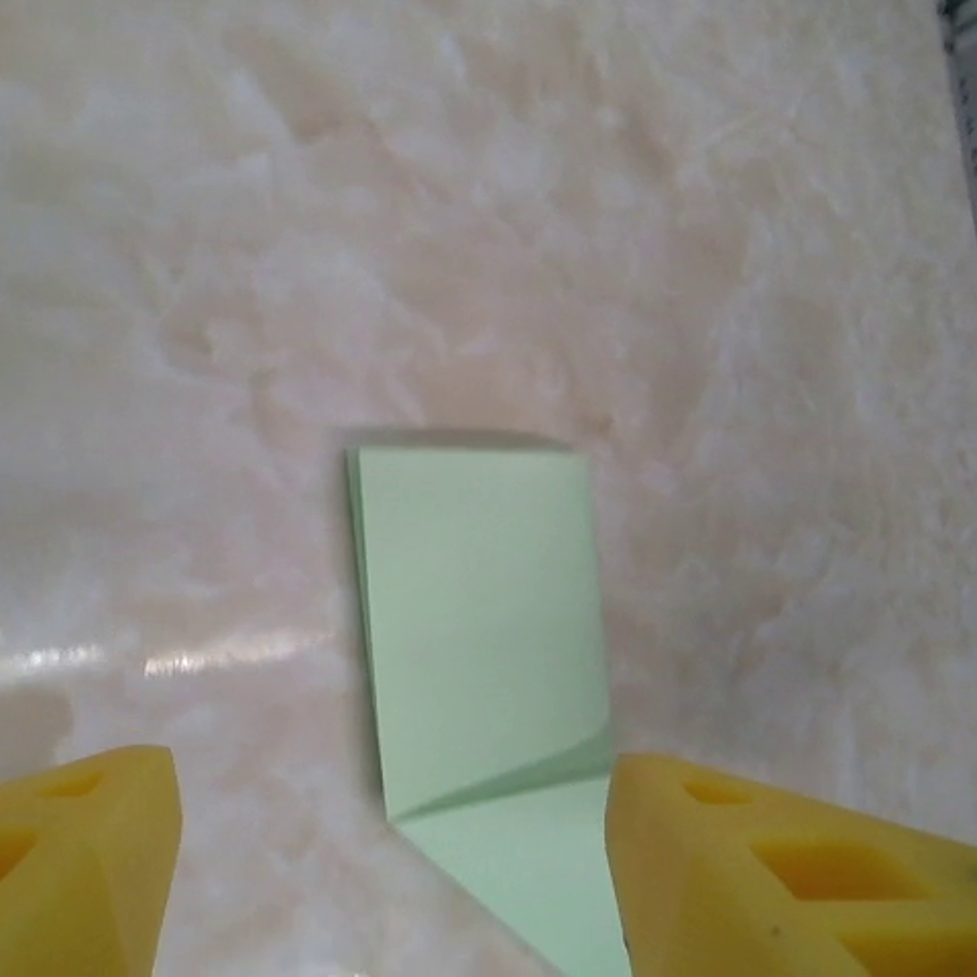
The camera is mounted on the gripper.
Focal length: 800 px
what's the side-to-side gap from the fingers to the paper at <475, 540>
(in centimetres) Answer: For the paper at <475, 540>: 2.5 centimetres to the right.
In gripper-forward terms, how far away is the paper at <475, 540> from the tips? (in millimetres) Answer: 150 millimetres.
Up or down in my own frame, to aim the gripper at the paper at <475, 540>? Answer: For pointing at the paper at <475, 540>, the required vertical shift in the end effector's frame is down.
